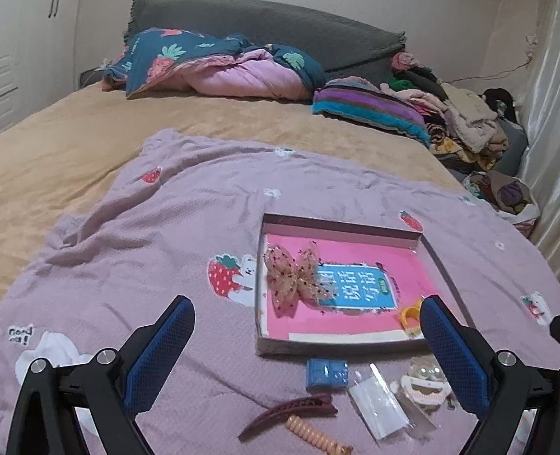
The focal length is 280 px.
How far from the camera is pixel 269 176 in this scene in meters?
0.60

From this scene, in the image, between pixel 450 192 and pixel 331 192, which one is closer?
pixel 331 192

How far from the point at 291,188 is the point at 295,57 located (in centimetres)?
94.4

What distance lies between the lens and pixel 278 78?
1.19m

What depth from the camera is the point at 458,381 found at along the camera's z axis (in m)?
0.07

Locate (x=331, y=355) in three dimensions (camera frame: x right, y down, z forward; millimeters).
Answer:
(57, 147, 291)

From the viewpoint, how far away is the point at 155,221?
407 millimetres

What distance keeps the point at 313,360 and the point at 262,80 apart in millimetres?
1247

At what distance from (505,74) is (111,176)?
8.591 ft

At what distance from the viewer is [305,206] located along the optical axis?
53.5cm

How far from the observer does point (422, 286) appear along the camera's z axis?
1.351ft

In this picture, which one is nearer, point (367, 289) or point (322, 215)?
point (367, 289)

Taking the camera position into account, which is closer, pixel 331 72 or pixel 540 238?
pixel 540 238

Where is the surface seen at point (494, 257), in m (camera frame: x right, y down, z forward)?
(0.492, 0.072, 0.501)

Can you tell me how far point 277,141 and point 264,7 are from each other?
60.95 inches

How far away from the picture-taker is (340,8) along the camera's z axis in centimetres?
162.3

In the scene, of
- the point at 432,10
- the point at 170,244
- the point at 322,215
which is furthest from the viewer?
the point at 432,10

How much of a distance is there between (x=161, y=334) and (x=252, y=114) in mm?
1059

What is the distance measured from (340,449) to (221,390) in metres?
0.13

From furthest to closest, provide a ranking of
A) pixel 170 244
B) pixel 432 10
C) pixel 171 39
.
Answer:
pixel 432 10, pixel 171 39, pixel 170 244

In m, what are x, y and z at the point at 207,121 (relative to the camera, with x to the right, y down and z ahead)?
(-0.256, -0.360, 0.887)

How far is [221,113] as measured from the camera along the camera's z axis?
983 millimetres

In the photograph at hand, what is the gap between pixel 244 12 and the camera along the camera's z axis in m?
1.57
